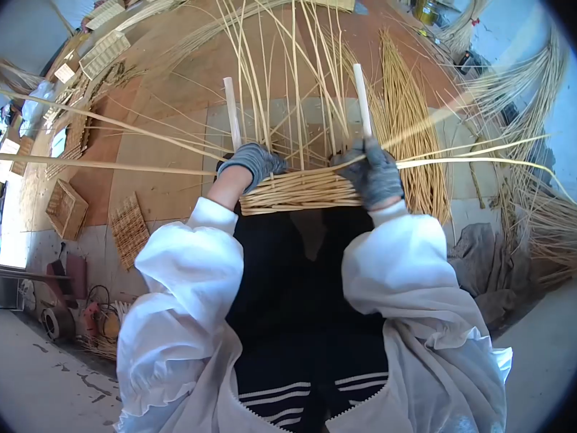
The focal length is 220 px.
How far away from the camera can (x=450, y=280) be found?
0.895ft

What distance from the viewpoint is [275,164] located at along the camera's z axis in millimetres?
364

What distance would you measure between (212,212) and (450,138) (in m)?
1.44

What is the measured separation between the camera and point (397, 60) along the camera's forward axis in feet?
3.76

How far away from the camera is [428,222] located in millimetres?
259

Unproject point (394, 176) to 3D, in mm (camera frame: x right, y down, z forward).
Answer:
(155, -58, 292)

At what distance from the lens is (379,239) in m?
0.29

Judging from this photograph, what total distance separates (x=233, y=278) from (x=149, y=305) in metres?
0.12

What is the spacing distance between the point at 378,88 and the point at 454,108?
2.052 feet

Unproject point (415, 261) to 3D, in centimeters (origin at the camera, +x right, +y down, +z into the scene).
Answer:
(17.3, 6.1, 26.2)

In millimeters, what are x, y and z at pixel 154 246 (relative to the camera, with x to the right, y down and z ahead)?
(-164, 37, 234)

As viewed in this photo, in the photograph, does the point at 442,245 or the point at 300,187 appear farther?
the point at 300,187

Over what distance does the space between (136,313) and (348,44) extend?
1837mm

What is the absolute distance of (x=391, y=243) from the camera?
274 millimetres

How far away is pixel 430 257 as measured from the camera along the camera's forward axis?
10.32 inches

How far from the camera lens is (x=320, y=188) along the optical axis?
382mm

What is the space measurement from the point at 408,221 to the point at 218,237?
23.8 cm

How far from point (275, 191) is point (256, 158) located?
9.1 centimetres

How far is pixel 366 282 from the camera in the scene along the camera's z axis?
312mm
